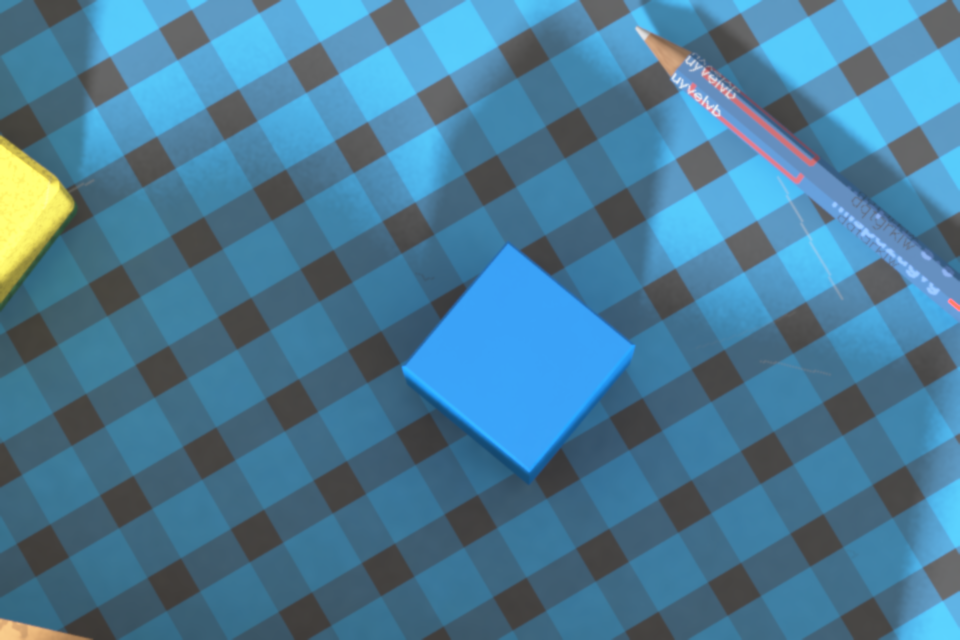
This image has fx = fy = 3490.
Question: Tell me the distance from the viewpoint to the point at (569, 356).
Answer: Approximately 837 mm

Question: Report the point-to-point distance between the cube located at (518, 362) and the point at (569, 356).
Answer: Approximately 12 mm

Question: Guess how far the cube located at (518, 362) is from the lens.
Answer: Approximately 837 mm

Question: What's the distance to the point at (359, 498) from the camera position?
Answer: Approximately 873 mm

